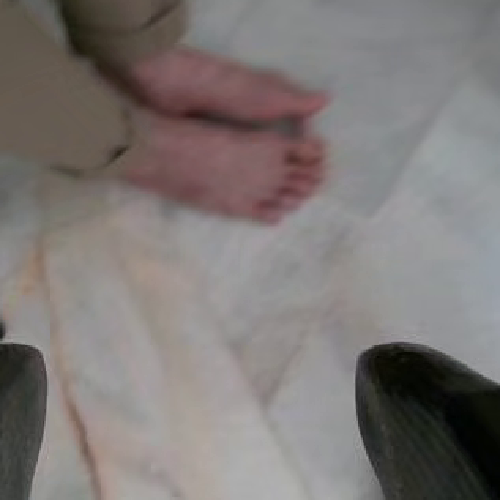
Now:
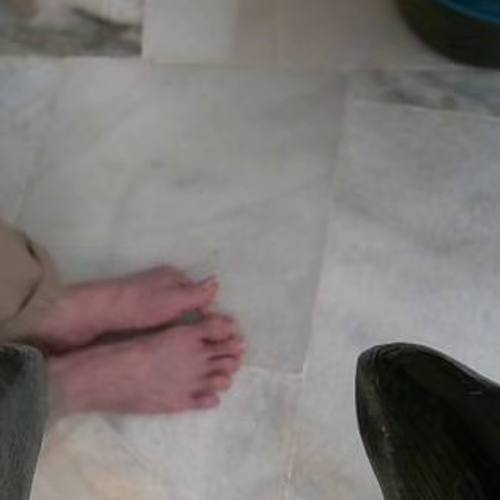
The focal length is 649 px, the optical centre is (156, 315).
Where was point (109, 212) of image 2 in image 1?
[238, 7]
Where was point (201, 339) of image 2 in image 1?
[287, 153]
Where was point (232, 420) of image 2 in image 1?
[287, 243]
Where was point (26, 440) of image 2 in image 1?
on the gripper
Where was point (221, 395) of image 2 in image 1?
[286, 214]
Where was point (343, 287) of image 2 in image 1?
[446, 150]
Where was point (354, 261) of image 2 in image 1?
[467, 128]
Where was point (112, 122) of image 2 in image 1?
out of view
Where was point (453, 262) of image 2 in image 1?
out of view
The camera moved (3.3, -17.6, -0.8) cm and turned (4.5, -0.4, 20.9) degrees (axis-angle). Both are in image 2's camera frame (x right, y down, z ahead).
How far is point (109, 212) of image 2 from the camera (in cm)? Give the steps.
Same point in image 1: (238, 7)
Lens distortion: small
Without the rotation = (238, 7) rotated by (-4.5, 0.4, -20.9) degrees = (137, 57)
Parallax in y = 57 - 212 = -155 px
Pixels from centre = 57 - 315 = -258 px
Depth = (focal length × move down - pixels from centre × move ahead) / parallax = (649 × (-17.6) - (-258) × (-0.8)) / (-155) = (-11422.4 - 206.4) / (-155) = -11628.8 / (-155) = 75.0 cm
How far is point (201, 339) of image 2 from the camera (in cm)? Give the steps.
Same point in image 1: (287, 153)
Lens distortion: small
Without the rotation = (287, 153) rotated by (-4.5, 0.4, -20.9) degrees = (233, 169)
Parallax in y = 169 - 339 = -170 px
Pixels from centre = 169 - 315 = -146 px
Depth = (focal length × move down - pixels from centre × move ahead) / parallax = (649 × (-17.6) - (-146) × (-0.8)) / (-170) = (-11422.4 - 116.8) / (-170) = -11539.2 / (-170) = 67.9 cm
